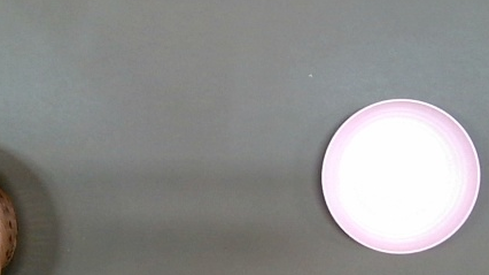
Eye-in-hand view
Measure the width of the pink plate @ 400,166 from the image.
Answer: Just about 0.199 metres.
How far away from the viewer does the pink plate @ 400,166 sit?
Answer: About 0.580 metres.
